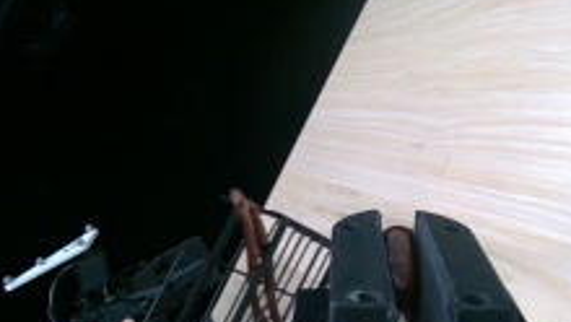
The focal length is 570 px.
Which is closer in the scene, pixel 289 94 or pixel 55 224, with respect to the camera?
pixel 55 224

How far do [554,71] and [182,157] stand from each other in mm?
940

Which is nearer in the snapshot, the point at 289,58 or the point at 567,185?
the point at 567,185

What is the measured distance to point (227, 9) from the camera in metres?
1.25

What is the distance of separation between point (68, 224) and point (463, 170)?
931 mm

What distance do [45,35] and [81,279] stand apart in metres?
0.74

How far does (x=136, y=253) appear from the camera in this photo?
4.017 ft

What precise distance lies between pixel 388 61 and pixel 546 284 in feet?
1.12

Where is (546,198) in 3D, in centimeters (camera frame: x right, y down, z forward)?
(17.3, 2.4, 35.8)

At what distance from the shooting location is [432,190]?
45.5cm

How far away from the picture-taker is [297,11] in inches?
52.07

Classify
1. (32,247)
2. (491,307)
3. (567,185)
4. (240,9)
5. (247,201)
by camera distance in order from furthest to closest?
(240,9) → (32,247) → (567,185) → (247,201) → (491,307)

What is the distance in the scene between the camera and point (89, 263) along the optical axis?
502 mm

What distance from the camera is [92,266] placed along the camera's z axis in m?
0.50

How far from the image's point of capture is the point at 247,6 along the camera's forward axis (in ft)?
4.16

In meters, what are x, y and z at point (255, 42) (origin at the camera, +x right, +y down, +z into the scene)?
(-0.062, -0.258, 1.287)

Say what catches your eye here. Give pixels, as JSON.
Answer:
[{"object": "brown spoon handle", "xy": [400, 263]}]

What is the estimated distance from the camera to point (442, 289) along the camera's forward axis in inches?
3.08
